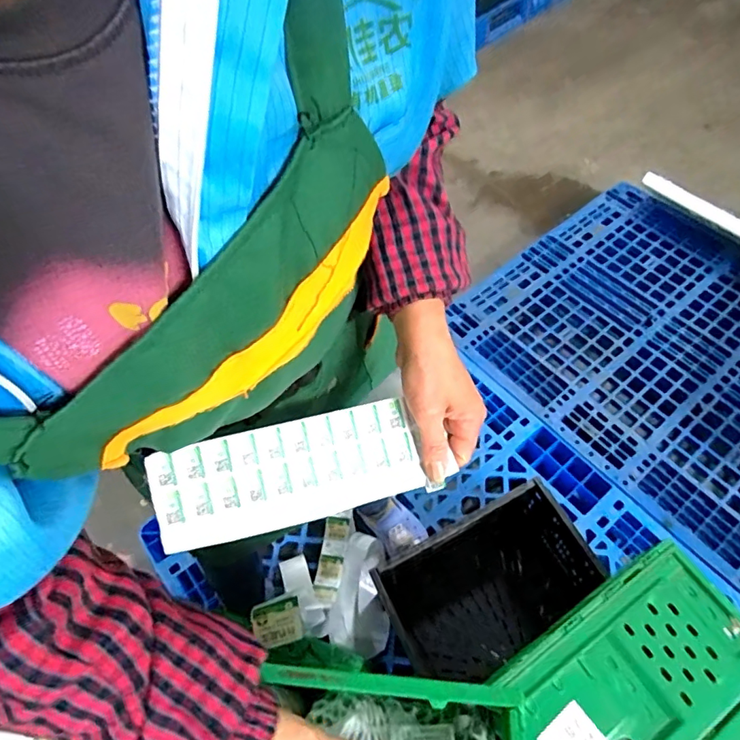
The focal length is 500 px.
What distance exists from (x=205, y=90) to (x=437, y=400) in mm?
272

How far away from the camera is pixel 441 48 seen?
0.245 meters

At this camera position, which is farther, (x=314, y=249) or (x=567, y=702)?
(x=567, y=702)

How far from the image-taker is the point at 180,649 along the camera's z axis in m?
0.317

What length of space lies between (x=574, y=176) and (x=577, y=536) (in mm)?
1436

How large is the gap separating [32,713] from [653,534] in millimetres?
1183

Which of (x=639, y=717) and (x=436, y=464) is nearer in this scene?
(x=436, y=464)

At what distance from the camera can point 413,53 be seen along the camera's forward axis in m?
0.241

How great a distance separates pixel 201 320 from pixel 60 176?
3.00 inches

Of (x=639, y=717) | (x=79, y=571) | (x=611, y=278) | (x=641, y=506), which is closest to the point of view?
(x=79, y=571)

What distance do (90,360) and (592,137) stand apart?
2300 millimetres

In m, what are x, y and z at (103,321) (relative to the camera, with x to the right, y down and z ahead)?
(-0.111, -0.020, 0.218)

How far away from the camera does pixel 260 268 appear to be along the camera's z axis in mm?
239

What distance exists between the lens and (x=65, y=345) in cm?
21.2

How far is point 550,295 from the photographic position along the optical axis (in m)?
1.462

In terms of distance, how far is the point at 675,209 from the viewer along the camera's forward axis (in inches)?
58.40

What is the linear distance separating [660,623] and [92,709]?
0.699 metres

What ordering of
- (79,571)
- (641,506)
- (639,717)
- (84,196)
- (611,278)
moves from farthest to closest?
(611,278)
(641,506)
(639,717)
(79,571)
(84,196)

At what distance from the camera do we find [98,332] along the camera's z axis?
8.64 inches

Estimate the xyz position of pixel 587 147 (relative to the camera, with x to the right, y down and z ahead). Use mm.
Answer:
(893, -911, 2031)

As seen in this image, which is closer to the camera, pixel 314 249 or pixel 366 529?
pixel 314 249

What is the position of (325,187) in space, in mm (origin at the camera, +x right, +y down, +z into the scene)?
(-21, -87, 243)

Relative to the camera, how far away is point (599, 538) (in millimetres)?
1113
